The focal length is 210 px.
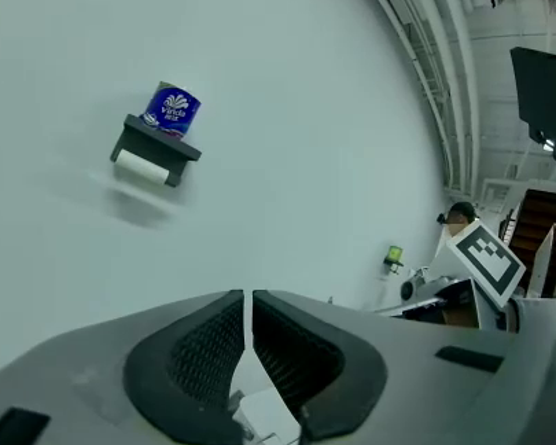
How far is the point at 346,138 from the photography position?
0.888m

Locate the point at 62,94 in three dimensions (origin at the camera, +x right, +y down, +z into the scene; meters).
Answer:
(-0.446, -0.255, 0.240)

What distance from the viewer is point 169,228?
48.8 cm

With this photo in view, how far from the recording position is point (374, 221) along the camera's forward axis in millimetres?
1269

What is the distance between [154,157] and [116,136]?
101 mm

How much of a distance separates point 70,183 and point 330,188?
88.1 cm

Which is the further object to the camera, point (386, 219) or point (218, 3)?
point (386, 219)

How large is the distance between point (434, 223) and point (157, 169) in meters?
3.653

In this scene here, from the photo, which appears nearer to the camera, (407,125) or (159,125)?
(159,125)

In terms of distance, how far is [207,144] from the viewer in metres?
0.496

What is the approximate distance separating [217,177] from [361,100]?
0.865m

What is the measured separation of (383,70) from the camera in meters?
1.044

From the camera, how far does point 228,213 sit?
1.938 ft

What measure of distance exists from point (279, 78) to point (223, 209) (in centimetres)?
46.4

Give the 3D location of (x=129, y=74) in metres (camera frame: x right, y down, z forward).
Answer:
(-0.329, -0.328, 0.320)

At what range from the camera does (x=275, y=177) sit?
67.0 cm

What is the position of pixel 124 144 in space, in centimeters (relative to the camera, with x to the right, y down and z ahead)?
(-34.1, -16.6, 36.2)

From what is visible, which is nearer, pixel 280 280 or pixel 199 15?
pixel 199 15

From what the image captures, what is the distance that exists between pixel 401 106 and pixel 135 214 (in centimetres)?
173.2

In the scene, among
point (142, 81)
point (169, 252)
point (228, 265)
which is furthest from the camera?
point (228, 265)

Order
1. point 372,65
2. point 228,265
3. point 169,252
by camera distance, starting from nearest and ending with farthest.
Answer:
point 169,252, point 228,265, point 372,65

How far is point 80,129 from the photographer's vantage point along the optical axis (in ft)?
0.954

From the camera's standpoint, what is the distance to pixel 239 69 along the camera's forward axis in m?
0.488
